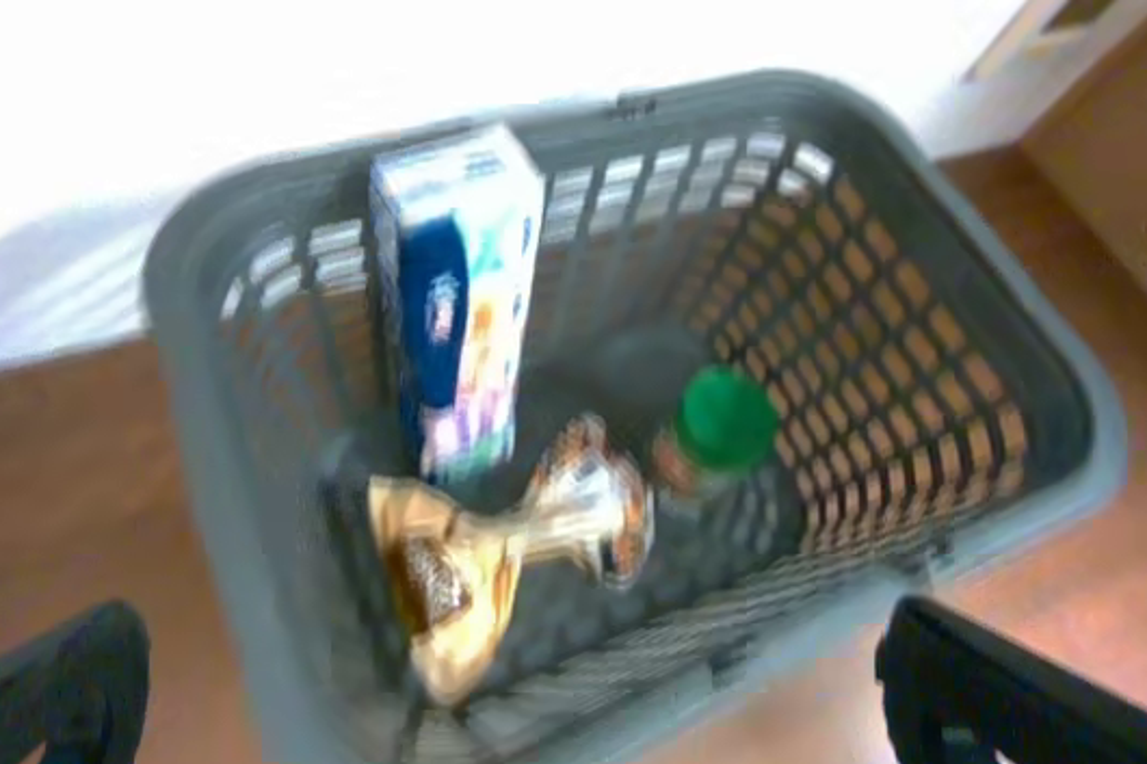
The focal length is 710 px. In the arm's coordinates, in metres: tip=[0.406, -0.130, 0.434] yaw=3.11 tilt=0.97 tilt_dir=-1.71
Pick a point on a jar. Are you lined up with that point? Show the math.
Jar: pixel (719, 418)
Where the gripper would land if it went straight down: (427, 748)
Offset right in the image: about 0.174 m
Offset up in the image: about 0.200 m
Image right, in the arm's axes = (cos(yaw), sin(yaw)) = (cos(3.11), sin(3.11)) = (-1.000, 0.032)
Image up, in the arm's axes = (-sin(yaw), cos(yaw)) = (-0.032, -1.000)
Move = offset right * image right + offset up * image up = 0.174 * (-1.000, 0.032) + 0.200 * (-0.032, -1.000) = (-0.180, -0.194) m
Goal = tip + move = (0.406, -0.130) + (-0.180, -0.194) = (0.226, -0.324) m
Length of the move = sqrt((-0.180)^2 + (-0.194)^2) = 0.265 m
Lined up (within 0.02 m)? 0.265 >= 0.02, so no
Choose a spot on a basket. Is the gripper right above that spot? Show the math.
Basket: pixel (226, 520)
Where the gripper would land if it went straight down: (427, 748)
Offset right in the image: about -0.090 m
Offset up in the image: about 0.066 m
Image right, in the arm's axes = (cos(yaw), sin(yaw)) = (cos(3.11), sin(3.11)) = (-1.000, 0.032)
Image up, in the arm's axes = (-sin(yaw), cos(yaw)) = (-0.032, -1.000)
Move = offset right * image right + offset up * image up = -0.090 * (-1.000, 0.032) + 0.066 * (-0.032, -1.000) = (0.088, -0.069) m
Goal = tip + move = (0.406, -0.130) + (0.088, -0.069) = (0.494, -0.199) m
Length of the move = sqrt(0.088^2 + (-0.069)^2) = 0.112 m
Lined up (within 0.02 m)? 0.112 >= 0.02, so no
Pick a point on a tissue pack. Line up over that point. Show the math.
Tissue pack: pixel (464, 293)
Where the gripper would land if it went straight down: (427, 748)
Offset right in the image: about -0.007 m, after correcting for the viewing angle (in raw pixels, the point is right of the landing spot)
Offset up in the image: about 0.205 m
Image right, in the arm's axes = (cos(yaw), sin(yaw)) = (cos(3.11), sin(3.11)) = (-1.000, 0.032)
Image up, in the arm's axes = (-sin(yaw), cos(yaw)) = (-0.032, -1.000)
Move = offset right * image right + offset up * image up = -0.007 * (-1.000, 0.032) + 0.205 * (-0.032, -1.000) = (0.000, -0.205) m
Goal = tip + move = (0.406, -0.130) + (0.000, -0.205) = (0.406, -0.335) m
Length of the move = sqrt(0.000^2 + (-0.205)^2) = 0.205 m
Lined up already (within 0.02 m)? 0.205 >= 0.02, so no
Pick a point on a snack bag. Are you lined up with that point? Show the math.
Snack bag: pixel (485, 565)
Where the gripper would land if it went straight down: (427, 748)
Offset right in the image: about 0.028 m
Offset up in the image: about 0.113 m
Image right, in the arm's axes = (cos(yaw), sin(yaw)) = (cos(3.11), sin(3.11)) = (-1.000, 0.032)
Image up, in the arm's axes = (-sin(yaw), cos(yaw)) = (-0.032, -1.000)
Move = offset right * image right + offset up * image up = 0.028 * (-1.000, 0.032) + 0.113 * (-0.032, -1.000) = (-0.032, -0.112) m
Goal = tip + move = (0.406, -0.130) + (-0.032, -0.112) = (0.374, -0.242) m
Length of the move = sqrt((-0.032)^2 + (-0.112)^2) = 0.116 m
Lined up (within 0.02 m)? 0.116 >= 0.02, so no
